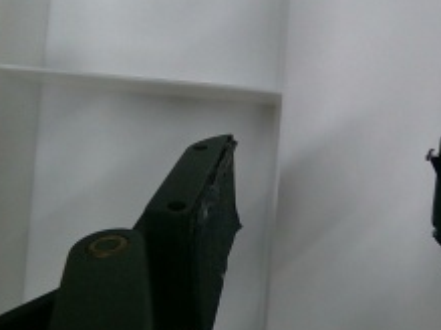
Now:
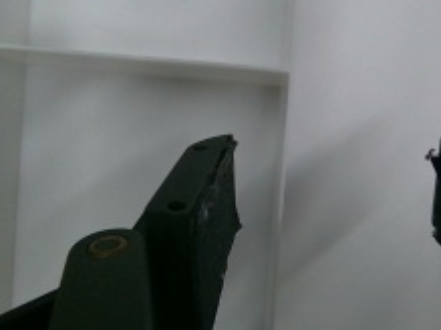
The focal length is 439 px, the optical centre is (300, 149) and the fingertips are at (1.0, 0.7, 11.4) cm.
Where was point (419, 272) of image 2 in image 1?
[407, 273]
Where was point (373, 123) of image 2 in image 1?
[362, 129]
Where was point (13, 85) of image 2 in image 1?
[29, 102]
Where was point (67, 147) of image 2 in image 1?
[76, 158]
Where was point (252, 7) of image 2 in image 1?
[249, 30]
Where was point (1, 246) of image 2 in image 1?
[14, 250]
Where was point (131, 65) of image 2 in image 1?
[138, 85]
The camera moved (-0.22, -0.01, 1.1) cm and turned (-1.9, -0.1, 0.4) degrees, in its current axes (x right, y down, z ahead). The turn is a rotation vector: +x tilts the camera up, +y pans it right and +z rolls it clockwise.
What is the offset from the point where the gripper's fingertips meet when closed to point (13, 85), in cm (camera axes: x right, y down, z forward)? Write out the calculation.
In image 1: (29, 102)
Lens distortion: small
Corrected for the turn = (29, 102) rotated by (1.9, 0.1, -0.4) degrees = (29, 89)
Shift in x = 29 - 13 = 16 px
Pixels from centre = 29 - 300 = -271 px
Depth = (focal length * move right - pixels from centre * move ahead) / shift = (439 * (-0.22) - (-271) * 1.1) / 16 = (-96.58 - (-298.1)) / 16 = 201.52 / 16 = 12.6 cm
Right of the camera = (x - centre x) * depth / focal length = (13 - 300) * 12.6 / 439 = -8.2 cm
Down from the camera = (y - centre y) * depth / focal length = (85 - 149) * 12.6 / 439 = -1.8 cm
Offset = (right, down, depth) - fingertips = (-8.2, -1.8, 12.6) - (1.0, 0.7, 11.4) = (-9.2, -2.5, 1.2) cm
Is that point where the fingertips would close? no
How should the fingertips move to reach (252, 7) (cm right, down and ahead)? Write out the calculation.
In image 1: (249, 30)
Lens distortion: small
Corrected for the turn = (249, 30) rotated by (1.9, 0.1, -0.4) degrees = (248, 15)
Shift in y = 15 - 7 = 8 px, too small to triangulate
Estimated depth ~ 13.3 cm
Right of the camera = (x - centre x) * depth / focal length = (252 - 300) * 13.3 / 439 = -1.5 cm
Down from the camera = (y - centre y) * depth / focal length = (7 - 149) * 13.3 / 439 = -4.3 cm
Offset = (right, down, depth) - fingertips = (-1.5, -4.3, 13.3) - (1.0, 0.7, 11.4) = (-2.5, -5.0, 1.9) cm
Is that point where the fingertips would close? no
